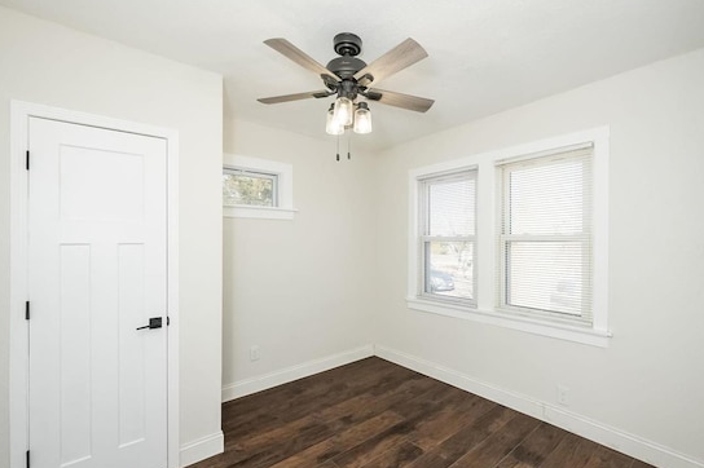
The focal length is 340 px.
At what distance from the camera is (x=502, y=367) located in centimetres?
290

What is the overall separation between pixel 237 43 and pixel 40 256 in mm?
1599

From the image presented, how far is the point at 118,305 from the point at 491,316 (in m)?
2.84

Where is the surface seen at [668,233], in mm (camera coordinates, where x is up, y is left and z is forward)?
(3, -2026, 2002)

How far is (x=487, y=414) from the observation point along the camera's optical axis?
2726 millimetres

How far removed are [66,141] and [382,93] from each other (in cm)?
177

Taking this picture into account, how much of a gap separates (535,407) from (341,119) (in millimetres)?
2705

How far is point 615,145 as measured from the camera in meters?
2.26

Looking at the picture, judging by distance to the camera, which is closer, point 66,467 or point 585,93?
point 66,467

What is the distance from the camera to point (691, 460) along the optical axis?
186 cm

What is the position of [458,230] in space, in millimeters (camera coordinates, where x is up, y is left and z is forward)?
(31, -1148, 3491)

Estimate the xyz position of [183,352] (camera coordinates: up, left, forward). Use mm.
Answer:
(-783, 1098, 2283)

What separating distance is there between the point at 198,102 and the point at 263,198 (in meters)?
1.32

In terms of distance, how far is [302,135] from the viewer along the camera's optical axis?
3.72m

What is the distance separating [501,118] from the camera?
2.95m

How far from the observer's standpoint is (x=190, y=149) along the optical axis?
2348 millimetres

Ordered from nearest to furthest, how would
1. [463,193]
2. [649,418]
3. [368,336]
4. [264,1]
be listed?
[264,1] < [649,418] < [463,193] < [368,336]

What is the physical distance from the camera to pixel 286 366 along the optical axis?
3552mm

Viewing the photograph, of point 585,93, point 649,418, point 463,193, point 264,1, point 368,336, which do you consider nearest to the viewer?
point 264,1

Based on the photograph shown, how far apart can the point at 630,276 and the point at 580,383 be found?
2.91ft

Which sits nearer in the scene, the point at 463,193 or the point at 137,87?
the point at 137,87

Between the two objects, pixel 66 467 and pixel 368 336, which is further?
pixel 368 336

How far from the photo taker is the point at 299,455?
229 centimetres
